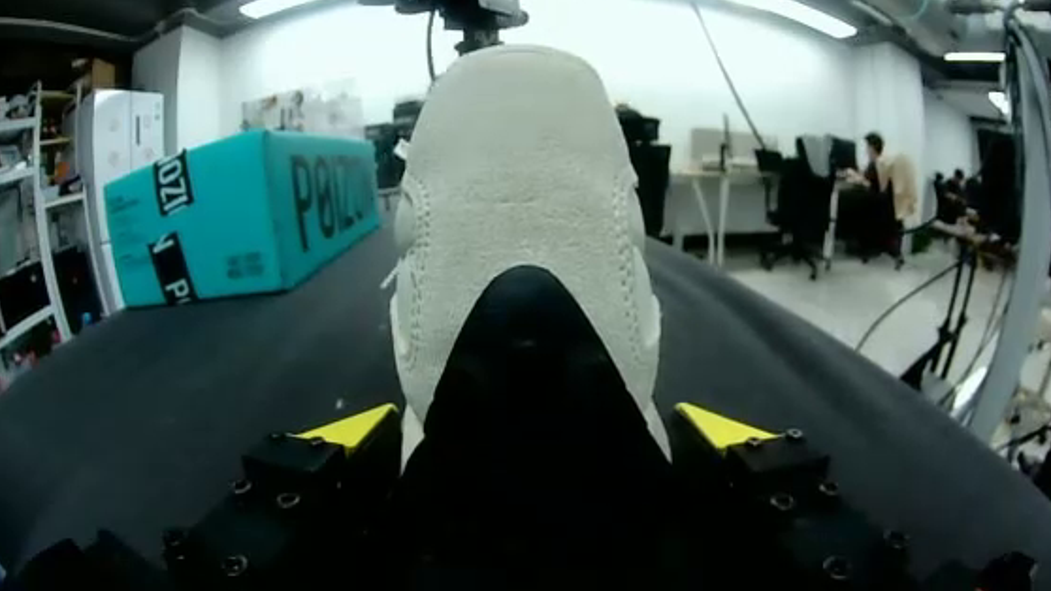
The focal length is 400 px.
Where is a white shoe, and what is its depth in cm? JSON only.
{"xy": [522, 177], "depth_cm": 9.7}
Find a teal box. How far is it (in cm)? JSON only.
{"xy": [242, 215], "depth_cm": 29.7}
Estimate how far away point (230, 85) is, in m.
2.59
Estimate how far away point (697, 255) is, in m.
3.26
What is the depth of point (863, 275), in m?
2.63
